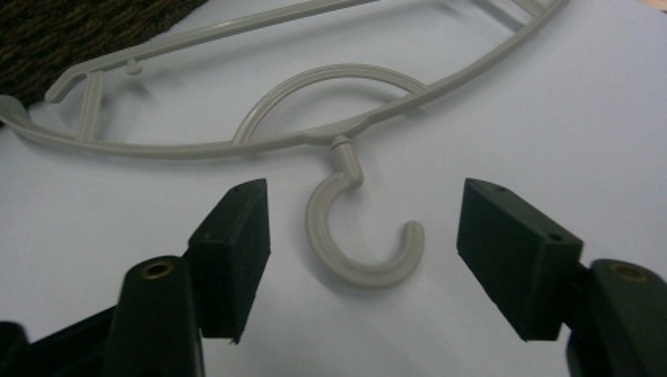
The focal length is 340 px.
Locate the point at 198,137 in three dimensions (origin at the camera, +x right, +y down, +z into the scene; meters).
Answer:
(-0.088, -0.033, 0.224)

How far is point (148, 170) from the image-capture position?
217 mm

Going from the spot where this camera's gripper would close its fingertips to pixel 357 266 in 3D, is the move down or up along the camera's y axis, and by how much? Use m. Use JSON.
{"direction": "down", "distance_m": 0.034}

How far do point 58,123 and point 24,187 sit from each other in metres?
0.049

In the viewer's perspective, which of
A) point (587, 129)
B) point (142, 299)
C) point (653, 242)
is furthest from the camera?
point (587, 129)

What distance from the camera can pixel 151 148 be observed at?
0.706ft

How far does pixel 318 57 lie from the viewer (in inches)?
9.59

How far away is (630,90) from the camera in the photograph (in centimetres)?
21.1

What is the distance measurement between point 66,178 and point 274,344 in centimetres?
17.3

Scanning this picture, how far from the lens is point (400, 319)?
17.0 cm

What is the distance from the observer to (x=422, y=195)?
19.5 centimetres

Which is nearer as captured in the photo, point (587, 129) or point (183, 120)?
point (587, 129)

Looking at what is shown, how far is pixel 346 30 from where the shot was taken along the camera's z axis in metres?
0.252

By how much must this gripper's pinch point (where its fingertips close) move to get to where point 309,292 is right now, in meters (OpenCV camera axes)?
(-0.021, 0.048, 0.066)

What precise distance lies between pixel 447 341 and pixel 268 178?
13.1 centimetres

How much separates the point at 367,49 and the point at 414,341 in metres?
0.191

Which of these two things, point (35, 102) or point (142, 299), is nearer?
point (142, 299)

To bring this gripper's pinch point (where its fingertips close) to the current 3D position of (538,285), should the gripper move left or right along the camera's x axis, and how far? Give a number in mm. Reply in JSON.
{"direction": "right", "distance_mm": 35}

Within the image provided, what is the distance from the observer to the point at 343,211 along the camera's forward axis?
0.195 metres

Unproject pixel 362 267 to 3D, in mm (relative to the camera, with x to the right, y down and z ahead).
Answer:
(15, 41, 177)

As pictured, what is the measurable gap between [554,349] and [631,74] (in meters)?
0.180

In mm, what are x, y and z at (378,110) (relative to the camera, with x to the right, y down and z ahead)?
(27, -46, 201)

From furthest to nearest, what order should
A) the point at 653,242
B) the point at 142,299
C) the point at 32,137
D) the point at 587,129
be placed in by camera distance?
the point at 32,137 → the point at 587,129 → the point at 653,242 → the point at 142,299

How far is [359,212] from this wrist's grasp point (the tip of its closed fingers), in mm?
82

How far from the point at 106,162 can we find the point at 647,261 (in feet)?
1.035

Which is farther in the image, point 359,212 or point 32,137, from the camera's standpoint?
point 32,137

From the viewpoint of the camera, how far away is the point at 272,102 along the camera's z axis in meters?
0.218
